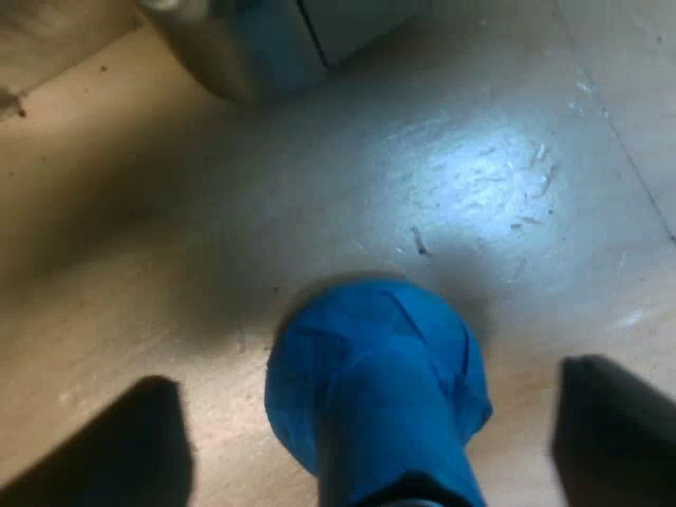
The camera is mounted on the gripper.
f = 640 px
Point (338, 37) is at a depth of 11.3 cm.
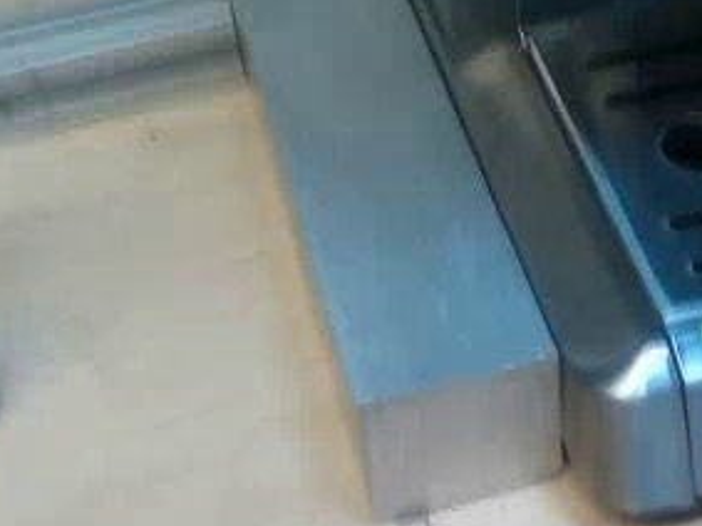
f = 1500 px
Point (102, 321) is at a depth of 44.9 cm.
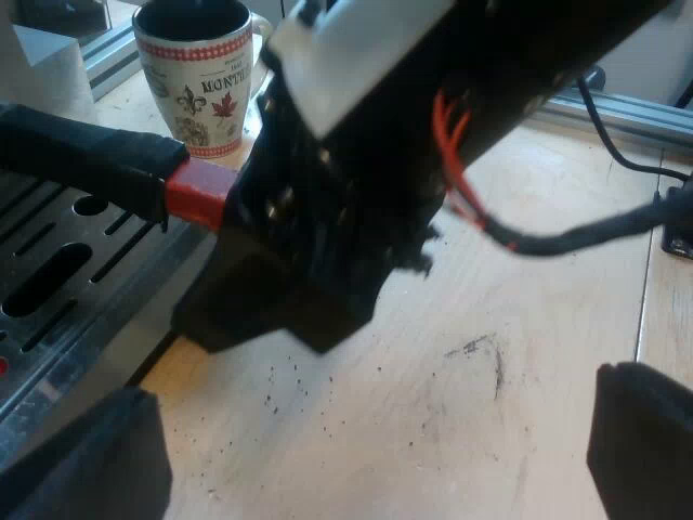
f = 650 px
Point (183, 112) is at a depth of 48.1 cm.
